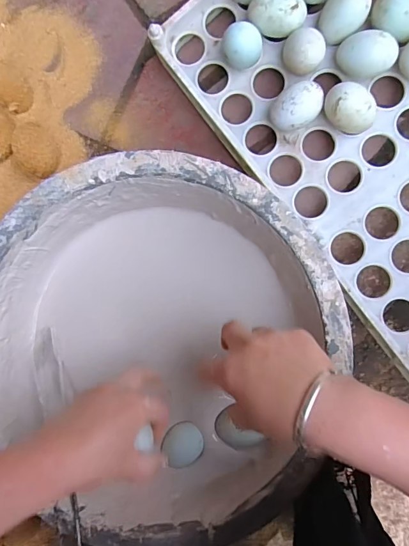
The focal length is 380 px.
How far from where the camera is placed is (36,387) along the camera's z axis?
1.494 feet

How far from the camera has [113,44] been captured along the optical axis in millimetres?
497

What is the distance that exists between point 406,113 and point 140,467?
18.34 inches

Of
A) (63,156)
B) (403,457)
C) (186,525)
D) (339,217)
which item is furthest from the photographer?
(63,156)

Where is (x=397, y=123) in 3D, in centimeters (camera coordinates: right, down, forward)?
(22.4, -17.4, 44.3)

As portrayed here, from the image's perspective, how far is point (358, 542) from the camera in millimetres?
252

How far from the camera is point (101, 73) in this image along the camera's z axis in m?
0.497

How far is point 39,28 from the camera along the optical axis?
51.6 centimetres

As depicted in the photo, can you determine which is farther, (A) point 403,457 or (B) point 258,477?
(B) point 258,477

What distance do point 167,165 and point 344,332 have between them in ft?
0.761

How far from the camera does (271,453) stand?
1.273ft

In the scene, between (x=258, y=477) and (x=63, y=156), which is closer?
(x=258, y=477)

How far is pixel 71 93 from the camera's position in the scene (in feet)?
1.648

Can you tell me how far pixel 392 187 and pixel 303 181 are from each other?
0.096 m

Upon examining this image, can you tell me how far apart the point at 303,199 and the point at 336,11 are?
195 millimetres

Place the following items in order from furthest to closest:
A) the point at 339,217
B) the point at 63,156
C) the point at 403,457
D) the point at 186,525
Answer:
the point at 63,156 > the point at 339,217 > the point at 186,525 > the point at 403,457

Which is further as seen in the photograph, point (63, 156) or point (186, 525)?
point (63, 156)

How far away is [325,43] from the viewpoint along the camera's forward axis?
0.407 meters

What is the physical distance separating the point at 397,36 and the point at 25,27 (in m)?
0.468

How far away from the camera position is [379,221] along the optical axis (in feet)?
1.471

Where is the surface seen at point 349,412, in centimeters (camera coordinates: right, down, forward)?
(9.4, 9.0, 24.7)

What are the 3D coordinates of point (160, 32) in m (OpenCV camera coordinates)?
(-0.049, -0.270, 0.430)

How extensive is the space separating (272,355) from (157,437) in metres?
0.149
